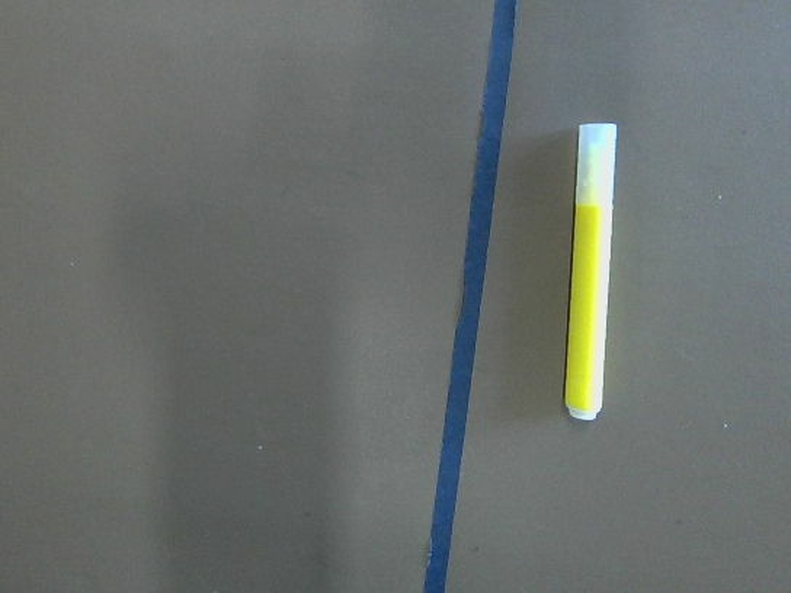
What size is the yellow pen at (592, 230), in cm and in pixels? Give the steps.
Actual size ≈ 13.3 cm
Opposite edges: (582, 419), (598, 124)
Size in the image = sqrt((598 - 582)^2 + (419 - 124)^2) = 295 px
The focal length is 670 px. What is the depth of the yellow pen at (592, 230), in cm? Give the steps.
Depth = focal length * actual size / size in the image = 670 * 13.3 / 295 = 30.2 cm
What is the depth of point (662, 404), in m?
0.310
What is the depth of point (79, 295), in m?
0.339
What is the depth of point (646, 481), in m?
0.314
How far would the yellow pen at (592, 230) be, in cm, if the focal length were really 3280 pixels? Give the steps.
Depth = focal length * actual size / size in the image = 3280 * 13.3 / 295 = 147.9 cm
